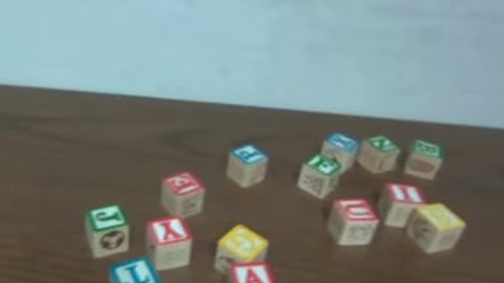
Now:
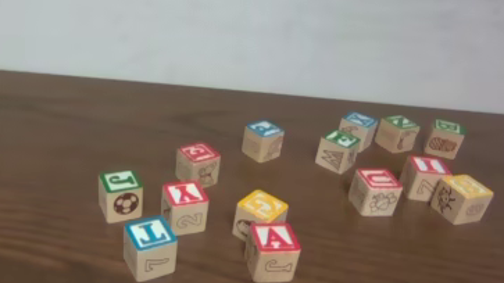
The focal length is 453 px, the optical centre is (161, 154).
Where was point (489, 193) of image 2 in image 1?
[461, 224]
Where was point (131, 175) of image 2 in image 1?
[117, 211]
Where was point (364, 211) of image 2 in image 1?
[342, 241]
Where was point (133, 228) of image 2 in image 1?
[119, 270]
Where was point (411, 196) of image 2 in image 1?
[388, 223]
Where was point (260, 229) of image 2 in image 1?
[239, 270]
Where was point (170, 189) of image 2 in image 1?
[154, 226]
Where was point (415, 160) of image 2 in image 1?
[393, 187]
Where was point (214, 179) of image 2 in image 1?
[198, 208]
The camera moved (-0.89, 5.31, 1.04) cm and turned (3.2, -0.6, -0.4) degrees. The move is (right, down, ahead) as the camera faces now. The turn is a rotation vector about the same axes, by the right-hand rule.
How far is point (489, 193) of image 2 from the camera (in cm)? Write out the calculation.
Match in image 1: (461, 224)
Lens distortion: small
Without the rotation = (461, 224) rotated by (-3.2, 0.6, 0.4) degrees = (470, 253)
Shift in y = 253 - 193 = 60 px
Pixels from centre = 253 - 154 = 99 px
Depth = (focal length * move down - pixels from centre * move ahead) / shift = (453 * 5.31 - 99 * 1.04) / 60 = (2405.43 - 102.96) / 60 = 2302.47 / 60 = 38.4 cm
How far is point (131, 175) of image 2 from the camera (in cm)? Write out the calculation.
Match in image 1: (117, 211)
Lens distortion: small
Without the rotation = (117, 211) rotated by (-3.2, 0.6, 0.4) degrees = (121, 237)
Shift in y = 237 - 175 = 62 px
Pixels from centre = 237 - 154 = 83 px
Depth = (focal length * move down - pixels from centre * move ahead) / shift = (453 * 5.31 - 83 * 1.04) / 62 = (2405.43 - 86.32) / 62 = 2319.11 / 62 = 37.4 cm
